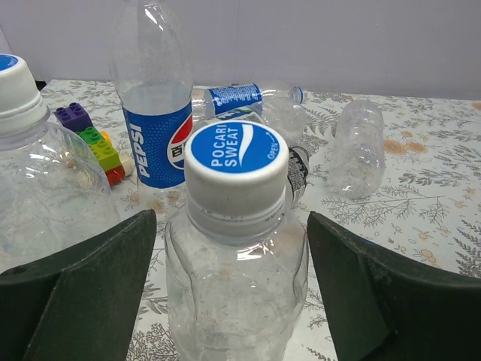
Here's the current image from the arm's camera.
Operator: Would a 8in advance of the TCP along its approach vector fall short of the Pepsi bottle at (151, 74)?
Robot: Nope.
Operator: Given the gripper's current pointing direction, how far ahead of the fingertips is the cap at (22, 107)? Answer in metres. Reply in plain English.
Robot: The forward offset of the cap at (22, 107) from the gripper's fingertips along the approach axis is 0.014m.
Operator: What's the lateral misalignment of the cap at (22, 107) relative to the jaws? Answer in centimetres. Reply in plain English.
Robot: The arm's lateral step to align the jaws with the cap at (22, 107) is 8.2cm left.
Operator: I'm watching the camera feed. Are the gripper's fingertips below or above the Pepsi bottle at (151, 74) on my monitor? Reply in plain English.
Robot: In the photo, the gripper's fingertips are below the Pepsi bottle at (151, 74).
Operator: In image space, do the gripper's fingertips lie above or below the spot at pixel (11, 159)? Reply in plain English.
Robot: The gripper's fingertips appear below the spot at pixel (11, 159) in the picture.
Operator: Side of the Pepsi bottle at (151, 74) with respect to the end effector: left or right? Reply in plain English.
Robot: In the photo, the Pepsi bottle at (151, 74) is found to the left of the gripper.
